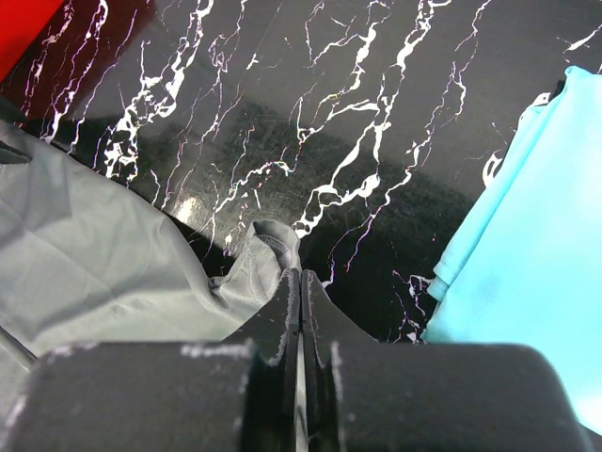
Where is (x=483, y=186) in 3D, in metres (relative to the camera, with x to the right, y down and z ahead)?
(0.129, -0.031, 0.266)

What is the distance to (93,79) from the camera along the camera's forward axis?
0.40m

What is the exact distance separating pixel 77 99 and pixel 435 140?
1.242 feet

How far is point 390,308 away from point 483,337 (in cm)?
6.6

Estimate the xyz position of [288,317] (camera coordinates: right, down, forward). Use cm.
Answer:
(-0.4, 2.2, 9.4)

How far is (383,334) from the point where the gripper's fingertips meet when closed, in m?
0.16

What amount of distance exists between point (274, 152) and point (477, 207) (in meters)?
0.17

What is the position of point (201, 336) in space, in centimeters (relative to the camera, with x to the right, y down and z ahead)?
(-9.0, 9.3, 32.1)

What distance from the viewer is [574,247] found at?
0.746 ft

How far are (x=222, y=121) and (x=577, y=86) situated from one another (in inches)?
10.77

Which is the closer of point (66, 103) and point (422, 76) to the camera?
point (422, 76)

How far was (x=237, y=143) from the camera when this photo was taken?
13.11 inches

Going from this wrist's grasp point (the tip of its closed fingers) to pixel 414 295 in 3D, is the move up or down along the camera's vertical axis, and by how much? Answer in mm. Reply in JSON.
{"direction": "down", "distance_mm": 29}

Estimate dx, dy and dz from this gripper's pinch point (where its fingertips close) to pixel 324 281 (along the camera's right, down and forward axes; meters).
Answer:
(0.018, 0.022, 0.148)

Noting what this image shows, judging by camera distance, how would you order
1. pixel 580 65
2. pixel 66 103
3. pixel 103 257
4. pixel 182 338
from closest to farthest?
pixel 580 65
pixel 182 338
pixel 103 257
pixel 66 103

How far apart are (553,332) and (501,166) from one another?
116 millimetres

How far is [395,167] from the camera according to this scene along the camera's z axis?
0.941ft

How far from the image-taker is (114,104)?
1.259 ft

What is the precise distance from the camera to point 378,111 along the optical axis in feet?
0.96

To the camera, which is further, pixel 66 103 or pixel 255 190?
pixel 66 103

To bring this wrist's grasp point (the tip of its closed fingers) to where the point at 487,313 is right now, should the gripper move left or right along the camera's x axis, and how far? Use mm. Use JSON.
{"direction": "right", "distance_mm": 121}

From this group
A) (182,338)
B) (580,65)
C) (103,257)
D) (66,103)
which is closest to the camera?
(580,65)

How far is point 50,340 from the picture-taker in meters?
0.38

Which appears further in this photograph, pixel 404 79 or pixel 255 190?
pixel 255 190

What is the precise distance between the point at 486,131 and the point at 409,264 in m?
0.11

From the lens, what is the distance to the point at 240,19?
343 mm

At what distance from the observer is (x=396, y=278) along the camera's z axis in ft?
0.92
